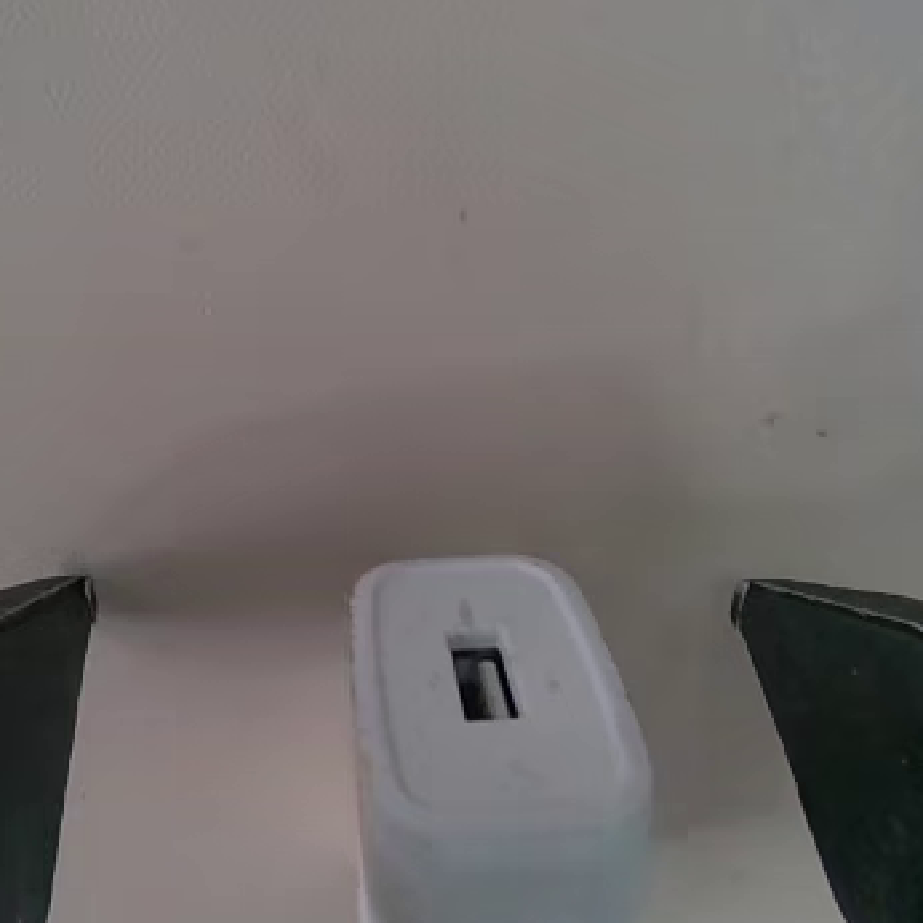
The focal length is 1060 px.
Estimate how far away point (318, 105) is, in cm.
8.9
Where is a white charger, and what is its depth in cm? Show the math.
Location: (494, 785)
Edges: (360, 836), (645, 828)
Apparent span = √((645 - 360)² + (836 - 828)²) = 285 px
Real span ≈ 2.1 cm
Distance from the camera = focal length · real span / apparent span = 1060 · 2.1 / 285 = 7.8 cm
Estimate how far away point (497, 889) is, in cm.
7.6
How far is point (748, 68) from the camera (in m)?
0.090
